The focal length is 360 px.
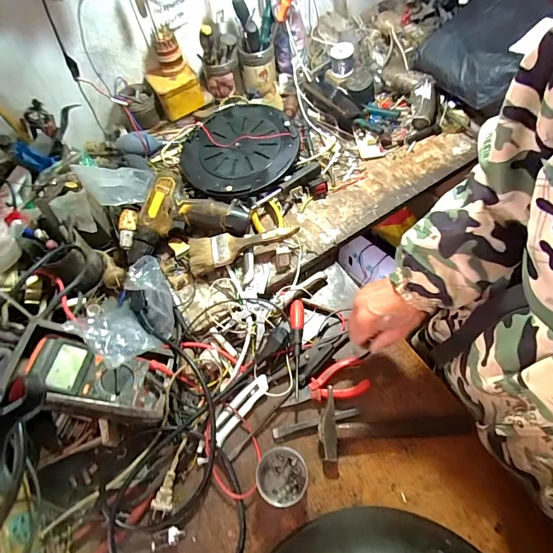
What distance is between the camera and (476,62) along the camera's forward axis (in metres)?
0.75

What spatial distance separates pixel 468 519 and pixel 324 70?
3.058ft

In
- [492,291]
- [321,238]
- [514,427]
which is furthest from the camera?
[321,238]

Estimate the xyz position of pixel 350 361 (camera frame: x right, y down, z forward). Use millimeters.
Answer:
(114, 131, 555)

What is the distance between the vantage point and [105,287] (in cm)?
66.5

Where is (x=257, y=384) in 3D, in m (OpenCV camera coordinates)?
(-0.030, 0.166, 0.553)

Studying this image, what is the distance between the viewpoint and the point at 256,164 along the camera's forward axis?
72.9 centimetres

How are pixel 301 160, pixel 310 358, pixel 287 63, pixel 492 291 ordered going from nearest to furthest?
1. pixel 492 291
2. pixel 310 358
3. pixel 301 160
4. pixel 287 63

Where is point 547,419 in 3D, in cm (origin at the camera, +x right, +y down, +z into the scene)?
(24.4, 12.9, 32.7)

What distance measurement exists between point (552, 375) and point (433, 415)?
8.69 inches

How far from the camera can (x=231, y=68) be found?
85.4cm

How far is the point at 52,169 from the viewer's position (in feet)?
2.32

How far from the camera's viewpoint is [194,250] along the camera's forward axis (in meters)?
0.65

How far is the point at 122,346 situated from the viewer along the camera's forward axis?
50.9 centimetres

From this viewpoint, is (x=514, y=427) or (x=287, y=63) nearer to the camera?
(x=514, y=427)

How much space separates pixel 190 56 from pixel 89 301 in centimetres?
64.6

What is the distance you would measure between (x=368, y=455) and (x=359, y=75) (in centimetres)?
81.2

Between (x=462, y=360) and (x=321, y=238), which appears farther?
(x=321, y=238)

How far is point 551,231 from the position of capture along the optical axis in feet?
0.86

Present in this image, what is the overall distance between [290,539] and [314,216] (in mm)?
511

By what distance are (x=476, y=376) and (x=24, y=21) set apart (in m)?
0.95

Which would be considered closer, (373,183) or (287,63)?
(373,183)

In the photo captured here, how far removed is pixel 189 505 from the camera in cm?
47.5
